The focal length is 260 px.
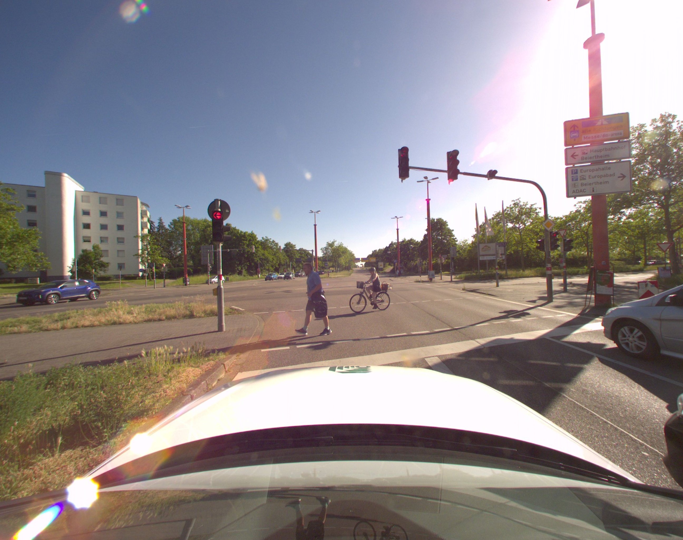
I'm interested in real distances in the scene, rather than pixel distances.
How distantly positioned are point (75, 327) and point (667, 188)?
43369 millimetres

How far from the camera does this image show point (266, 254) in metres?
77.3

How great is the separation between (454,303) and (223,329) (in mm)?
9231

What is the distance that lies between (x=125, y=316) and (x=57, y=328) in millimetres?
1598

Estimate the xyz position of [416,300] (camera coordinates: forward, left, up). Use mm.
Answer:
(12679, -3484, -1569)

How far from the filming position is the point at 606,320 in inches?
189

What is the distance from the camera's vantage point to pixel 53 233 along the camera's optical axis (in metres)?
47.5

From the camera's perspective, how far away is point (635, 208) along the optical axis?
2249 centimetres

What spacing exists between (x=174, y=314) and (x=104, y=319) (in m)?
1.96

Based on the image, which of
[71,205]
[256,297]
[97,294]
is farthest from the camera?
[71,205]

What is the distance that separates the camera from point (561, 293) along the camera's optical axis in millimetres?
14018

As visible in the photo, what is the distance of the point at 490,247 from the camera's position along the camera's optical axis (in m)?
34.1

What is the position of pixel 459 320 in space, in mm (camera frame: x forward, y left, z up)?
(7602, -3366, -1531)

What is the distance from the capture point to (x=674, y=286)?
154 inches

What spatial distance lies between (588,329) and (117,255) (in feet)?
243

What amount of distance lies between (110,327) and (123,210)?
213 ft

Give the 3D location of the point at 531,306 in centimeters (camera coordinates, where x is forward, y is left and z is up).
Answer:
(1013, -733, -150)

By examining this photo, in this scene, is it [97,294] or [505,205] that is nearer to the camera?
[97,294]

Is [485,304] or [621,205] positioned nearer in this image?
[485,304]

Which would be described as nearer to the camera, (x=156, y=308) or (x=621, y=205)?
(x=156, y=308)

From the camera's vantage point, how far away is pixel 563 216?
43.9 metres

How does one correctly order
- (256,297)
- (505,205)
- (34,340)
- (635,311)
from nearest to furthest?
(635,311) → (34,340) → (256,297) → (505,205)

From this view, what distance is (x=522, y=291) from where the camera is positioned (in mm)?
15583
